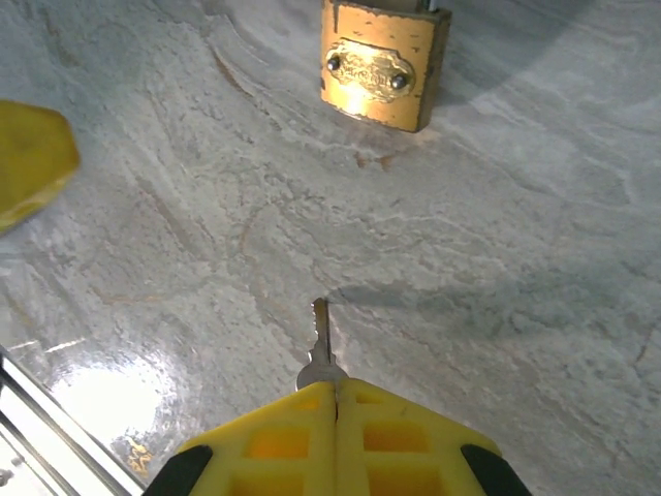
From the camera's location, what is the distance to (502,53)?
94 mm

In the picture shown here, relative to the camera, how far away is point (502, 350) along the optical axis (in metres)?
0.102

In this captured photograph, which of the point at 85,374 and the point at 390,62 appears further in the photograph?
the point at 85,374

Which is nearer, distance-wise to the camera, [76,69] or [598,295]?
[598,295]

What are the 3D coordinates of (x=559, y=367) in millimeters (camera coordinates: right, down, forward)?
(55, 29, 97)

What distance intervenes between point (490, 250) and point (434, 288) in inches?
0.70

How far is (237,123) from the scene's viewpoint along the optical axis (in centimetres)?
13.3

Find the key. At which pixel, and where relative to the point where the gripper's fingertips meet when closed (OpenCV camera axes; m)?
(321, 341), offset (-0.004, -0.008, 0.027)

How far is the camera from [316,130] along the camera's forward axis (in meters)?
0.120

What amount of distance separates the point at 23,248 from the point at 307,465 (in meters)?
0.219

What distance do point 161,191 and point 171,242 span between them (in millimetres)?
20

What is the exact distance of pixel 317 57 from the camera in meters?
0.117

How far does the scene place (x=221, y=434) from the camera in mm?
68

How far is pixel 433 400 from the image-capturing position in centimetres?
11.3

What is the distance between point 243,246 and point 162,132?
5.5cm

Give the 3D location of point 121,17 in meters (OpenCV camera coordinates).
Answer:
(-0.081, -0.089, 0.153)

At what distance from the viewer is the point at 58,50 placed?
0.571 feet
